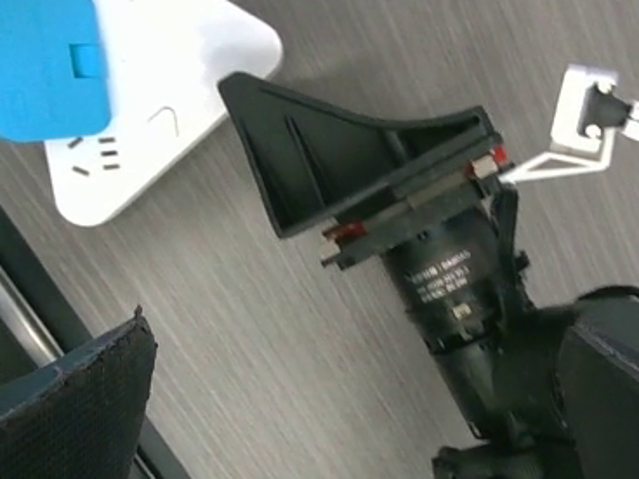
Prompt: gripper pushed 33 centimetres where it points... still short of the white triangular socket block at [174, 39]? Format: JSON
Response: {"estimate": false}

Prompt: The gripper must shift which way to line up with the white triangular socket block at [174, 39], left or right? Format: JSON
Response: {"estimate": "left"}

